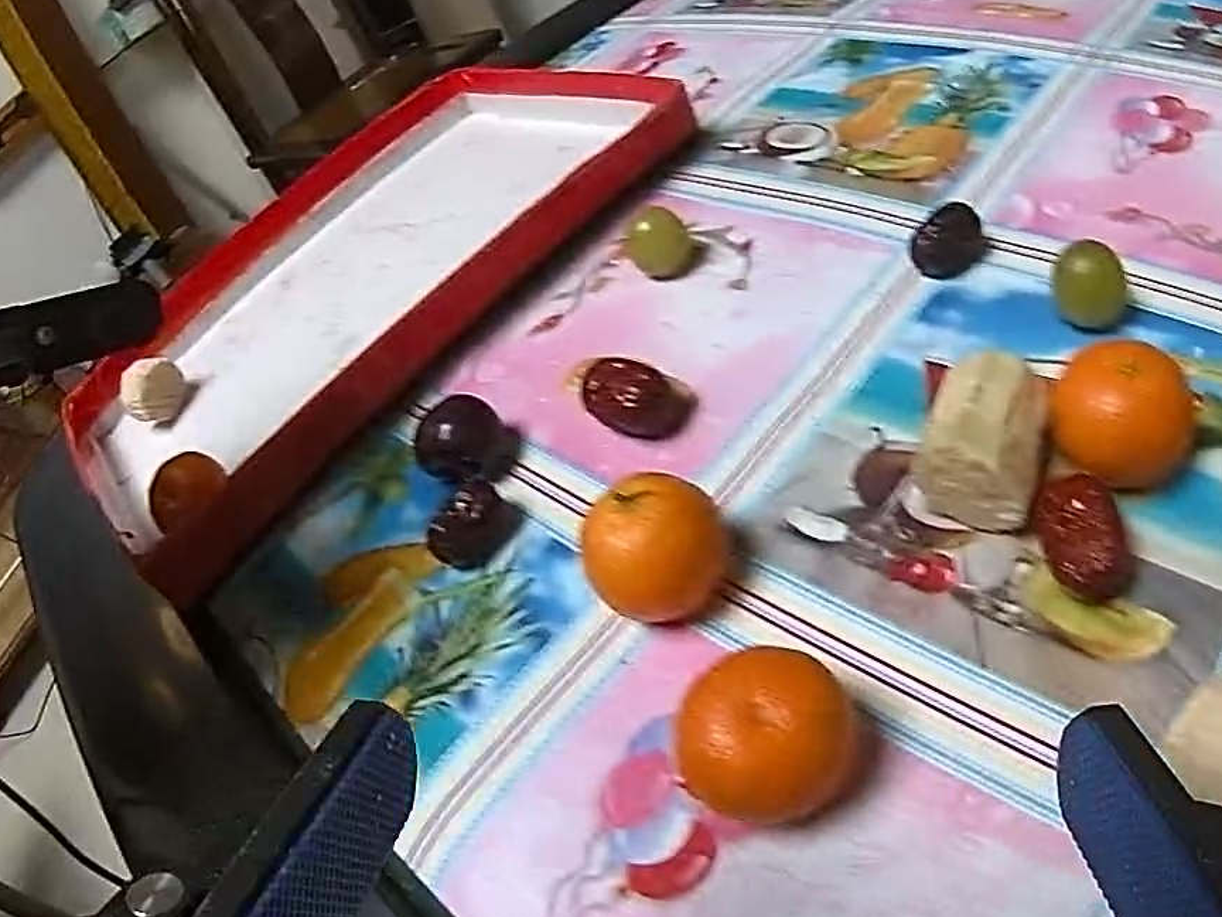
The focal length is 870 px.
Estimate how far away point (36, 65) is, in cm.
131.4
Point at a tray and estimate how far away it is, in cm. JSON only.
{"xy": [297, 331], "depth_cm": 36.5}
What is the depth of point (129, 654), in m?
0.26
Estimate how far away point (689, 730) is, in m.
0.17
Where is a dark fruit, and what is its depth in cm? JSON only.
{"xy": [1075, 515], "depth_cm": 18.6}
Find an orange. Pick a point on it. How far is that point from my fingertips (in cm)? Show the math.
Where the fingertips would meet: pixel (741, 711), depth ≈ 12.9 cm
Orange: pixel (768, 739), depth ≈ 15.9 cm
Ahead = object depth - fingertip depth = 15.9 - 12.9 = 3.0 cm
Right of the fingertips ≈ 0.5 cm
Down from the fingertips ≈ 1.4 cm
Distance = sqrt(ahead^2 + right^2 + down^2) = sqrt(3.0^2 + 0.5^2 + 1.4^2) = 3.3 cm
